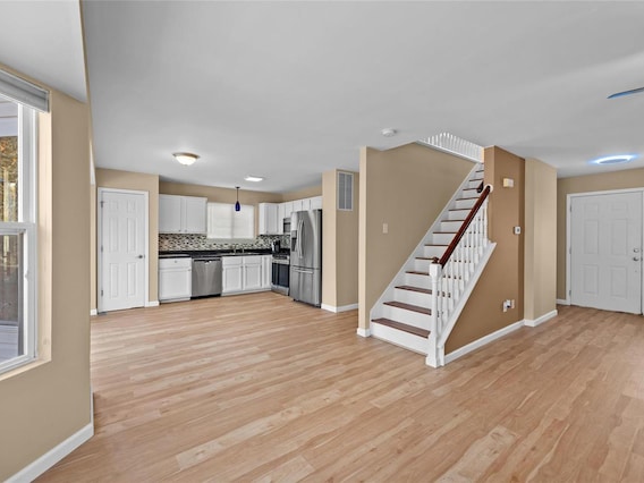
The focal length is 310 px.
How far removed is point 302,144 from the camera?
3.86m

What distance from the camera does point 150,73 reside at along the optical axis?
2174 millimetres

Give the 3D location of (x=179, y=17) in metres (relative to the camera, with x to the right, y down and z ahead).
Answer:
(-0.74, -1.16, 1.61)

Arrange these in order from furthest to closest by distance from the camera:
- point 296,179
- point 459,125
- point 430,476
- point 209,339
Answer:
point 296,179
point 209,339
point 459,125
point 430,476

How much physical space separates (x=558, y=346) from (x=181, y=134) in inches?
196

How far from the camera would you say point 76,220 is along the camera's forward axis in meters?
1.89

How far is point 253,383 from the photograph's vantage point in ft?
8.82

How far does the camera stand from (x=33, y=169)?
1727mm

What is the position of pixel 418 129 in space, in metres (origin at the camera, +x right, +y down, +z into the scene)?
(1.03, -1.18, 3.27)

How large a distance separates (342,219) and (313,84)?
3.12 metres

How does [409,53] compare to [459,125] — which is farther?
[459,125]

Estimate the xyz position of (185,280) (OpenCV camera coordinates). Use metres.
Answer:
(-2.70, 0.77, 6.13)

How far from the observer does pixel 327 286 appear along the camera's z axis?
5433 millimetres

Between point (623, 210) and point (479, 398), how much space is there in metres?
4.98

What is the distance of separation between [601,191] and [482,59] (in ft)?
16.9

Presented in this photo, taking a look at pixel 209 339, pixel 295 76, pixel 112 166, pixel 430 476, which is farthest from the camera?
pixel 112 166

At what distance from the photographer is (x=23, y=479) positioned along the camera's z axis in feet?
5.15

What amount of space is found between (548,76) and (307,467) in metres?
2.99

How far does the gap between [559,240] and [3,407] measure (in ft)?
24.6

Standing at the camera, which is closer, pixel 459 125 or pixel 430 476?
pixel 430 476

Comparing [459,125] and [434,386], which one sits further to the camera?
[459,125]

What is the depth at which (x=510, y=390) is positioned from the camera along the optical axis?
8.43ft

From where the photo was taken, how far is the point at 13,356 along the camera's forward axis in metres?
1.63
